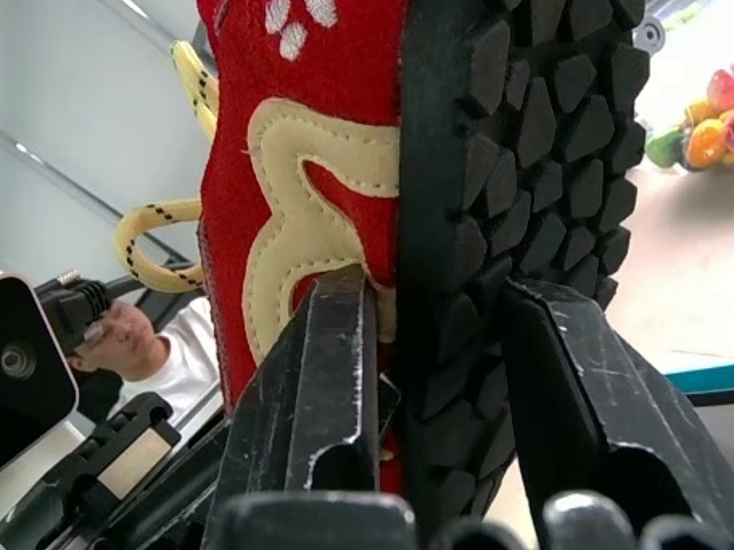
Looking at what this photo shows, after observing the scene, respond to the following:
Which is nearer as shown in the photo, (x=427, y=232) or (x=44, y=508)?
(x=427, y=232)

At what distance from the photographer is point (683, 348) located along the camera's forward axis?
1.300 feet

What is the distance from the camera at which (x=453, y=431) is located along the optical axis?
0.10 metres

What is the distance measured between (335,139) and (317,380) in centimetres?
4.5

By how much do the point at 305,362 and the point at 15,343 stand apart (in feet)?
0.38

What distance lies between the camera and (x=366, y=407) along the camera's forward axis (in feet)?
0.21

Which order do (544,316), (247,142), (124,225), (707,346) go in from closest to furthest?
(544,316)
(247,142)
(124,225)
(707,346)

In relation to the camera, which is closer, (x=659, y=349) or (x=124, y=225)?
(x=124, y=225)

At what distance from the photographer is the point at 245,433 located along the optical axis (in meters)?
0.06

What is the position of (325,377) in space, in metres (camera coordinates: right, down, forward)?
(-0.004, 0.011, 0.068)

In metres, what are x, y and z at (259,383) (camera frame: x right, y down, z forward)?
(-0.011, 0.012, 0.070)

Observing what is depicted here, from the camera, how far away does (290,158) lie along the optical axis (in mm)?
107

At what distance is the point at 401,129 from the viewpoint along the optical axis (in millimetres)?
92

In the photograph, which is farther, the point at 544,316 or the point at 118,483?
the point at 118,483

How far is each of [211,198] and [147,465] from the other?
2.47 inches

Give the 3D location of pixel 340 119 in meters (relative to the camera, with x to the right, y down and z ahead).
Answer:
(-0.004, -0.024, 0.097)

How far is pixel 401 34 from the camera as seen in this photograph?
8.9 cm

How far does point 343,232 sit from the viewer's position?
4.14 inches

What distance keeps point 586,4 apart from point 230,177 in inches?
2.70

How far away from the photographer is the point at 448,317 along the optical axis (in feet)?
0.31

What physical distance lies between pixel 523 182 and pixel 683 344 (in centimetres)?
35.0

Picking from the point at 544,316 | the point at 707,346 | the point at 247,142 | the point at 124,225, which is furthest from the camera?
the point at 707,346

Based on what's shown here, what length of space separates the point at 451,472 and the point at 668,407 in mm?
51
